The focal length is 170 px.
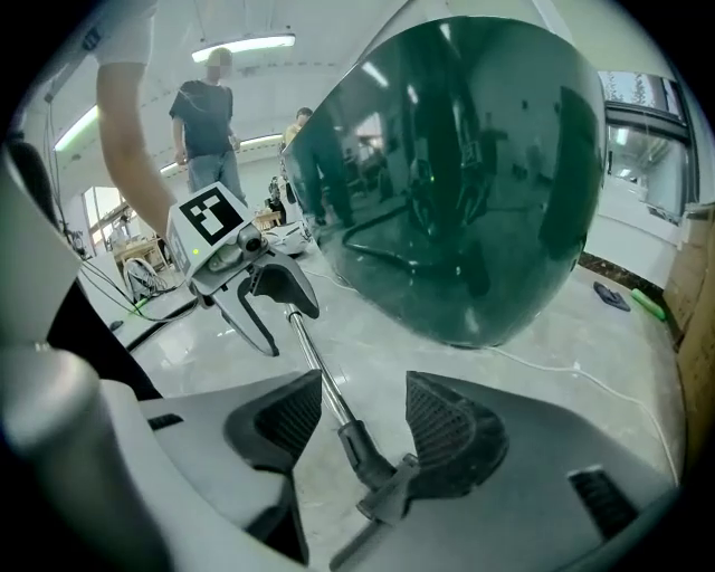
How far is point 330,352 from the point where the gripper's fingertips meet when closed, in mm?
312

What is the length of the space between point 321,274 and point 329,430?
0.722 m

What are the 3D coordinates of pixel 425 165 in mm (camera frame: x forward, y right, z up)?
(189, 87, 162)

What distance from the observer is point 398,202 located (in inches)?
10.15

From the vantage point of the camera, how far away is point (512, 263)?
0.193 metres

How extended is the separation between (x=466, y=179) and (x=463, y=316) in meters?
0.240

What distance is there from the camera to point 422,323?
0.377 metres

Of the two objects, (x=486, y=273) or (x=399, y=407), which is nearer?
(x=486, y=273)

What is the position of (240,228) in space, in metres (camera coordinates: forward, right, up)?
(0.168, -0.140, 0.068)

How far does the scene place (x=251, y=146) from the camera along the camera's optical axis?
3.840 metres

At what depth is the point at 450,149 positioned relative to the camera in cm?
15.4

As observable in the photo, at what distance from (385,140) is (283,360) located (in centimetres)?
48.7

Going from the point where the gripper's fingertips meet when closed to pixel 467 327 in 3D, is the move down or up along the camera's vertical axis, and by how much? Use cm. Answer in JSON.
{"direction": "down", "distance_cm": 3.0}

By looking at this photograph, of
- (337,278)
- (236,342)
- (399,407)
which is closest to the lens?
(399,407)

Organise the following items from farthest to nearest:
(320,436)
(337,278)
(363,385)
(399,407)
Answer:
(337,278) > (363,385) > (399,407) > (320,436)

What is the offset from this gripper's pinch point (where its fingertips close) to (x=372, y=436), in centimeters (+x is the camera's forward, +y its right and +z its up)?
(10.8, 2.7, -18.3)

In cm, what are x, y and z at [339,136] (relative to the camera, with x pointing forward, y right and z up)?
(26.3, -4.1, 29.2)

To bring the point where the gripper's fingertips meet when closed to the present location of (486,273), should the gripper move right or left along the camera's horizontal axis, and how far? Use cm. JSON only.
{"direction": "right", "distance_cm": 20.1}

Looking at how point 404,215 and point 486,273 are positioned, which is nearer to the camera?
point 486,273

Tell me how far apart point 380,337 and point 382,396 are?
0.156 meters

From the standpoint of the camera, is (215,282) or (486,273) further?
(486,273)

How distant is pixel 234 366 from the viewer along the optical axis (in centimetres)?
34.9

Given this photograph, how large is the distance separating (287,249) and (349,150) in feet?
3.351

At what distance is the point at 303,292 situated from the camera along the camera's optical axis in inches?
8.98

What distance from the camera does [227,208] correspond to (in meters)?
0.161

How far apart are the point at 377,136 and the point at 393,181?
0.076 m

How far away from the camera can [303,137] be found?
0.361 meters
